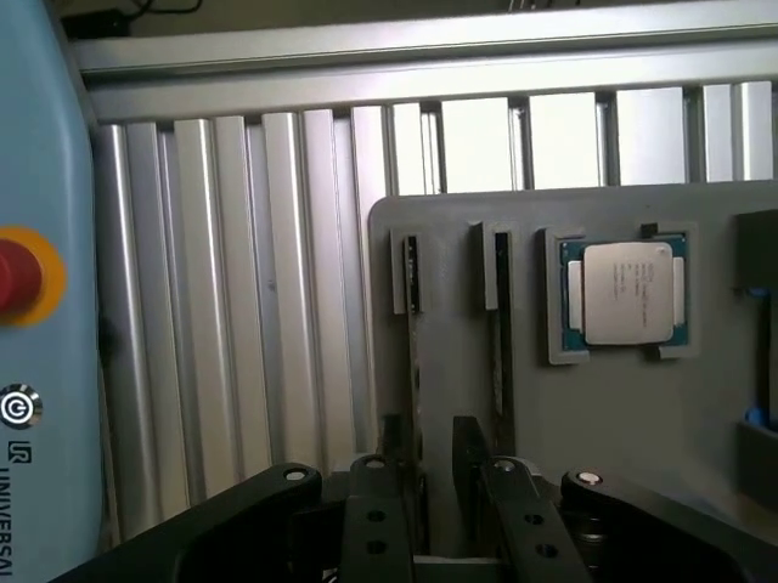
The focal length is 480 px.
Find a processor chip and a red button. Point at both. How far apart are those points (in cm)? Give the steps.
Processor chip: at (630, 294), depth ≈ 19.6 cm
Red button: at (20, 267), depth ≈ 16.3 cm
Difference in the image plane ≈ 22.7 cm
Depth difference = 19.6 - 16.3 = 3.3 cm
Distance = sqrt(difference in the image plane^2 + depth difference^2) = sqrt(22.7^2 + 3.3^2) = 22.9 cm
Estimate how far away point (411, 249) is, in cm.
18.8
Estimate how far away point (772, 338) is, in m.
0.20
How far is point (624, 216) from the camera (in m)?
0.21
